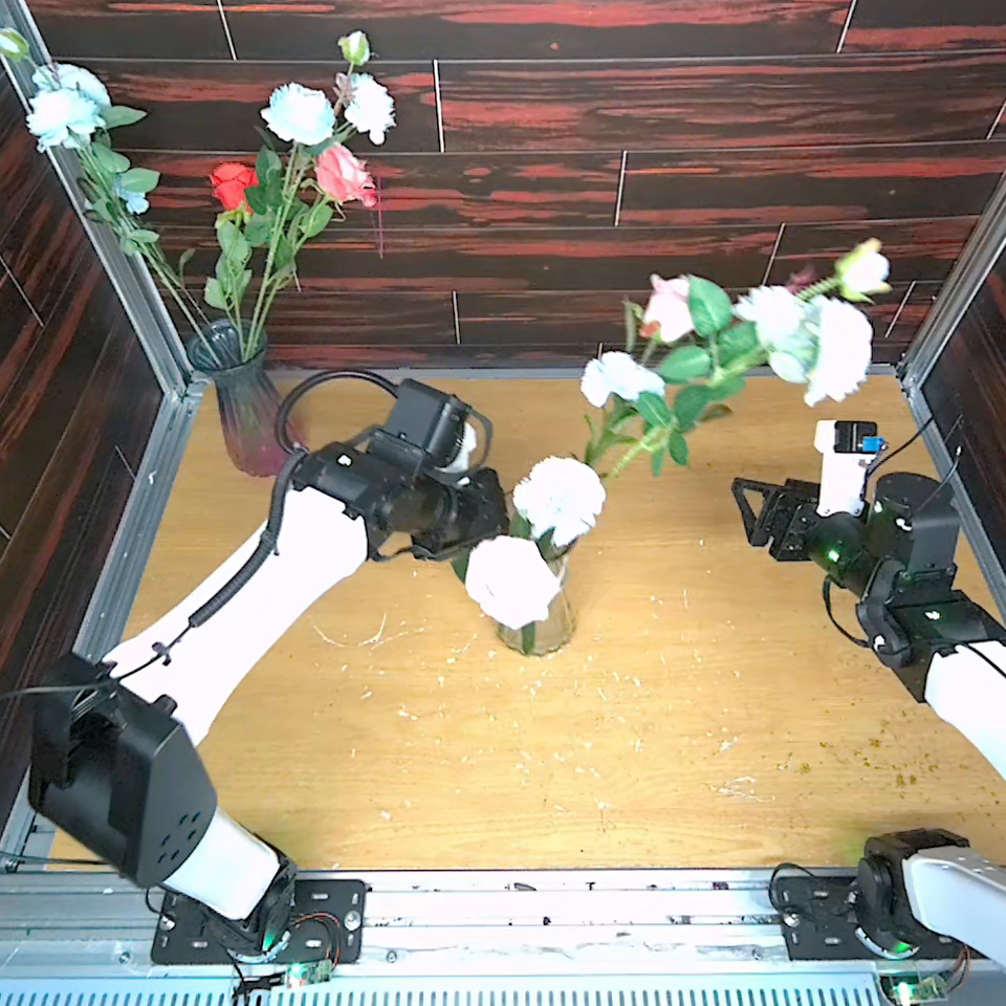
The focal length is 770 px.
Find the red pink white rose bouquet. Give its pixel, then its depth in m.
(308, 166), 0.859 m
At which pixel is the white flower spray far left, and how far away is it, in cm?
(68, 106), 80.7 cm
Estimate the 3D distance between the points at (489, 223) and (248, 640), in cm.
69.9
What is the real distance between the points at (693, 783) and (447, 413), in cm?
50.9
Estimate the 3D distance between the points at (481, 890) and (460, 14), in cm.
91.9
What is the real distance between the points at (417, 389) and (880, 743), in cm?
66.4
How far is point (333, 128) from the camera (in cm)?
83.5
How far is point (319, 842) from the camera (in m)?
0.81
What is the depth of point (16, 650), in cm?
85.4
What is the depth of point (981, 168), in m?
0.97
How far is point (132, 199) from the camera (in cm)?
91.8
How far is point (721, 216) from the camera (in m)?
1.03
